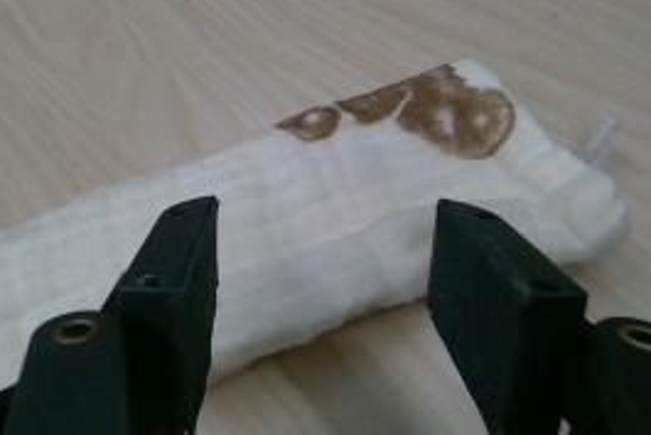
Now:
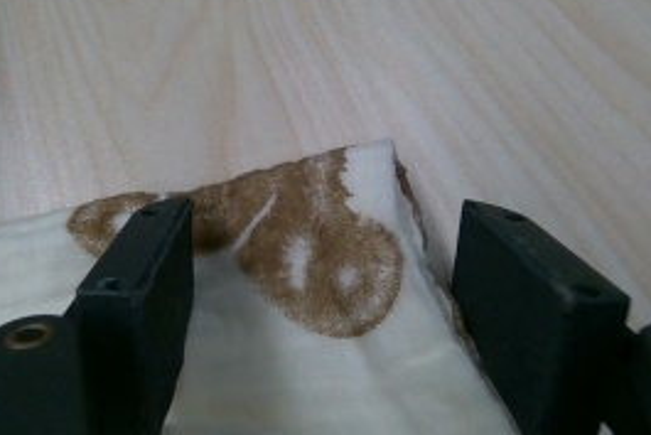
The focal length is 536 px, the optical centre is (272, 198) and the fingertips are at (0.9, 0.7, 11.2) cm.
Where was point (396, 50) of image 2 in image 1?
[284, 54]
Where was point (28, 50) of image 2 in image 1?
[25, 118]
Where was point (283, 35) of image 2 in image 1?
[206, 63]
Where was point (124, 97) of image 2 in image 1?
[108, 126]
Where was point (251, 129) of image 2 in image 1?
[205, 121]
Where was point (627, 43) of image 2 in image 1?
[421, 14]
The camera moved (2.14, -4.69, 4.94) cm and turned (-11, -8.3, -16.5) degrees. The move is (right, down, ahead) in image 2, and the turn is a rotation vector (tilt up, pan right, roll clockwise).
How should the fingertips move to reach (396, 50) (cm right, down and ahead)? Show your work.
Match in image 1: (284, 54)
Lens distortion: small
With the camera's turn undone = (284, 54) rotated by (11, 8.3, 16.5) degrees = (426, -45)
Disparity in y = -45 - 50 = -95 px
Pixels from centre = -45 - 198 = -243 px
Depth = (focal length * move down - pixels from centre * move ahead) / disparity = (536 * (-4.69) - (-243) * 4.94) / (-95) = (-2513.84 - (-1200.42)) / (-95) = -1313.42 / (-95) = 13.8 cm
Right of the camera = (x - centre x) * depth / focal length = (396 - 272) * 13.8 / 536 = 3.2 cm
Down from the camera = (y - centre y) * depth / focal length = (50 - 198) * 13.8 / 536 = -3.8 cm
Offset = (right, down, depth) - fingertips = (3.2, -3.8, 13.8) - (0.9, 0.7, 11.2) = (2.3, -4.5, 2.6) cm
Between the fingers? no
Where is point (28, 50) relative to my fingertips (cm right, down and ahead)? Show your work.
Match in image 1: (25, 118)
Lens distortion: small
With the camera's turn undone = (25, 118) rotated by (11, 8.3, 16.5) degrees = (149, -41)
Disparity in x = 149 - 28 = 121 px
Pixels from centre = 149 - 272 = -123 px
Depth = (focal length * move right - pixels from centre * move ahead) / disparity = (536 * 2.14 - (-123) * 4.94) / 121 = (1147.04 - (-607.62)) / 121 = 1754.66 / 121 = 14.5 cm
Right of the camera = (x - centre x) * depth / focal length = (28 - 272) * 14.5 / 536 = -6.6 cm
Down from the camera = (y - centre y) * depth / focal length = (50 - 198) * 14.5 / 536 = -4.0 cm
Offset = (right, down, depth) - fingertips = (-6.6, -4.0, 14.5) - (0.9, 0.7, 11.2) = (-7.5, -4.7, 3.3) cm
Between the fingers? no
